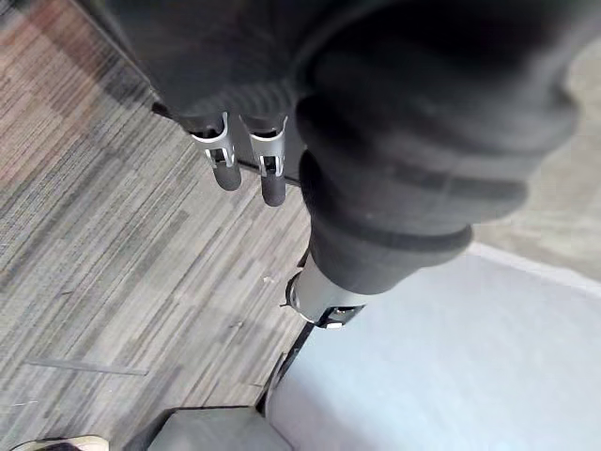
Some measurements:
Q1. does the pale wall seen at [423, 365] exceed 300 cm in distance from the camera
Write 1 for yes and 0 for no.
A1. 0

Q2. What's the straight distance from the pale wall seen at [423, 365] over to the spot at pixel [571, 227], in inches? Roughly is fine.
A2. It comes to 47 in.

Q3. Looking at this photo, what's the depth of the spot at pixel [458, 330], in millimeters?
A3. That's 1212 mm.

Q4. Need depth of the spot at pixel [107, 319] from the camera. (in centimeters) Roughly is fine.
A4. About 69 cm.

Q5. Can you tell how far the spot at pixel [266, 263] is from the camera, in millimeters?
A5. Somewhere near 1032 mm.

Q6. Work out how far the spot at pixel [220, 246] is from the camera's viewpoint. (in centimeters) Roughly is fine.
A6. About 86 cm from the camera.

